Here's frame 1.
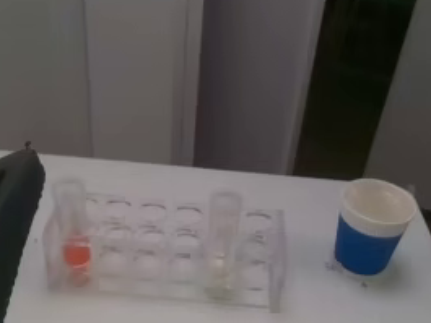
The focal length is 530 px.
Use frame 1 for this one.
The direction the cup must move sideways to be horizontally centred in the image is left.
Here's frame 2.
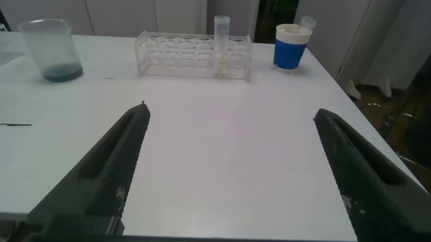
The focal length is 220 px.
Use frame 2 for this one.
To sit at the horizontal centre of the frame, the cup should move right.
